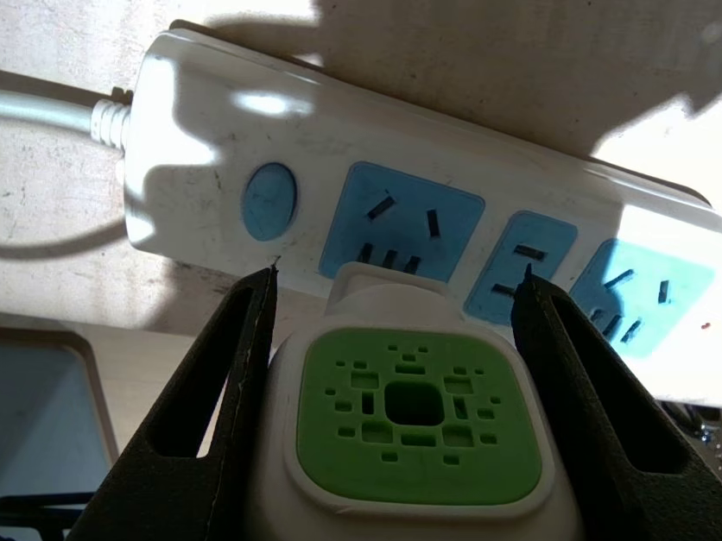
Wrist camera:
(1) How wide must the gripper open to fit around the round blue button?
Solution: 0.015 m
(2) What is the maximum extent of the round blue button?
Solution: 0.021 m
